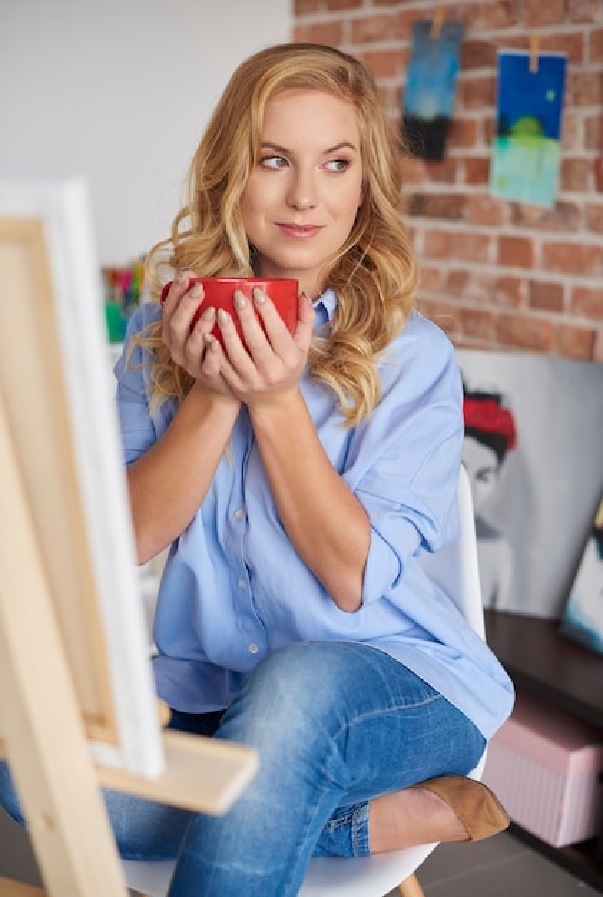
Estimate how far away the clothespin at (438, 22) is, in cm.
260.5
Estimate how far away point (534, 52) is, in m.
2.363
